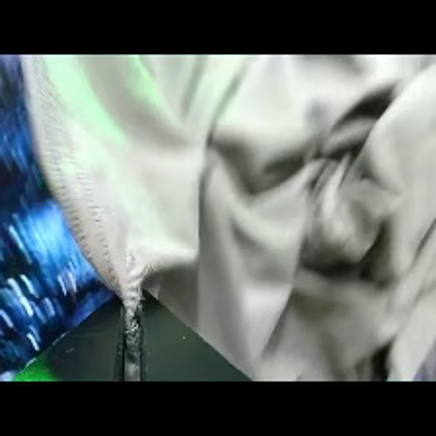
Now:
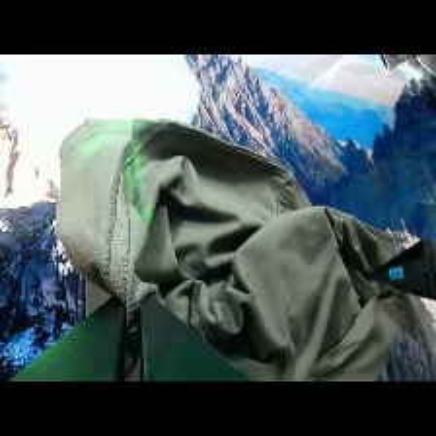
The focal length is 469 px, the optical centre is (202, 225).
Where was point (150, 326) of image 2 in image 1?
on the gripper
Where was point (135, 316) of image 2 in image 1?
on the gripper
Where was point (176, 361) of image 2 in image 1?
on the gripper
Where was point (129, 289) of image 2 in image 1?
moved
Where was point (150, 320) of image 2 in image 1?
on the gripper
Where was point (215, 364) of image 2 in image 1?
on the gripper
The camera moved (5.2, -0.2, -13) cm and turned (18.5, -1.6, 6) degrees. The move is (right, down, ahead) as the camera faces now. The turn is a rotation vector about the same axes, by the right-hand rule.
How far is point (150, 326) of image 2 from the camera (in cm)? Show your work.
In image 1: it moves with the camera, so can't triangulate
Estimated depth ≈ 12.8 cm
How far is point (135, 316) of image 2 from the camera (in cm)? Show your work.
In image 1: it moves with the camera, so can't triangulate
Estimated depth ≈ 14.6 cm
